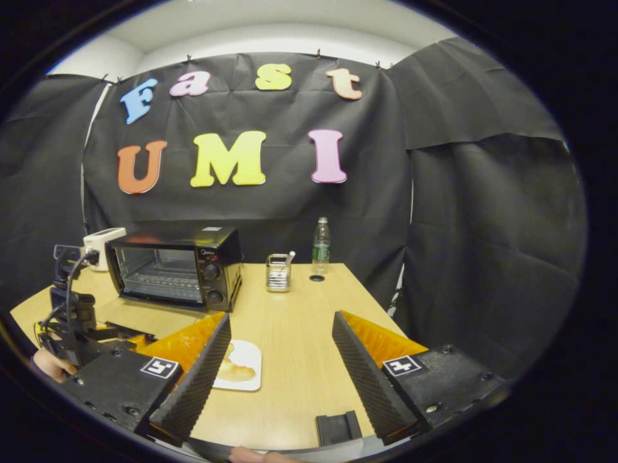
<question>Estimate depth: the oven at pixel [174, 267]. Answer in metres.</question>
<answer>0.562 metres</answer>
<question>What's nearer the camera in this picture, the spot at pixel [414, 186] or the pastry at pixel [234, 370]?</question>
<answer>the pastry at pixel [234, 370]</answer>
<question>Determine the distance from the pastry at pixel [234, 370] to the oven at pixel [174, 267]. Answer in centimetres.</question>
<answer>47.2 centimetres</answer>
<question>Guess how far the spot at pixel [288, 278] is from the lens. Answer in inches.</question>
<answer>23.6 inches</answer>
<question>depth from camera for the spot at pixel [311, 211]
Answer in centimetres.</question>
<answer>94.0 centimetres</answer>
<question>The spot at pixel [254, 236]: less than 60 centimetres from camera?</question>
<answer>nope</answer>
